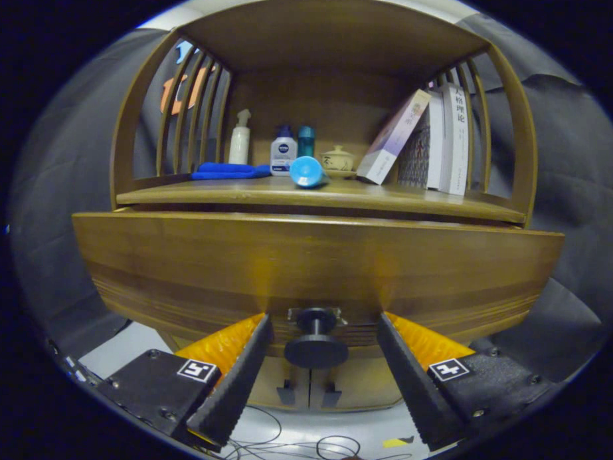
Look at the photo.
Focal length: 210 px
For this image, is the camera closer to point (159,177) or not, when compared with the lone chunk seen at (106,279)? not in the image
How far is point (432,359) located from point (389,292)? (in inches) Number only. 2.6
Any drawer in view? yes
